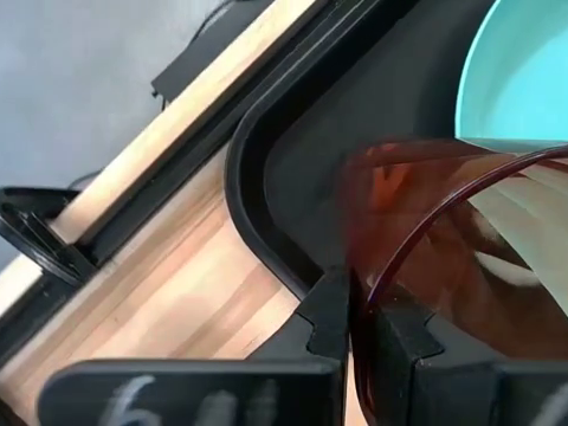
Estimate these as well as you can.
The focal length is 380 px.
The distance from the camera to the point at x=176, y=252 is 0.27 meters.
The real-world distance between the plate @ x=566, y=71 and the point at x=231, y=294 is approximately 0.27 meters.
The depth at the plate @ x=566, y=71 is 0.24 meters.
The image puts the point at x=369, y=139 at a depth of 0.25 meters.
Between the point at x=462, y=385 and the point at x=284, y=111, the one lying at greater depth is the point at x=284, y=111.
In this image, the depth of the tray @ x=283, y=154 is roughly 0.26 meters.
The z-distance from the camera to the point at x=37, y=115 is 1.20 meters.
